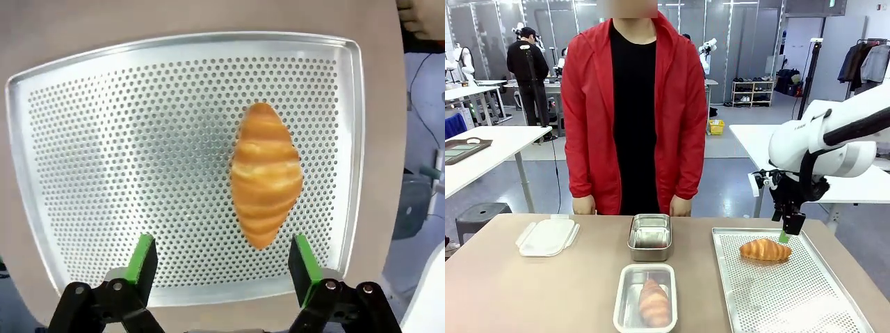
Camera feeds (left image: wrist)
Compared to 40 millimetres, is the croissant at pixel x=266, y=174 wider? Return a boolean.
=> true
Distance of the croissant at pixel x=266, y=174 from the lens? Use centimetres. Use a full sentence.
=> From the lens, the croissant at pixel x=266, y=174 is about 21.4 centimetres away.
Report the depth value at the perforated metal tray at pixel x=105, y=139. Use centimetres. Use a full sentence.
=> The depth of the perforated metal tray at pixel x=105, y=139 is 24.0 centimetres.
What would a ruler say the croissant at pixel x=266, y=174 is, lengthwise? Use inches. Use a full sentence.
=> Taking its longest dimension, the croissant at pixel x=266, y=174 measures about 5.6 inches.
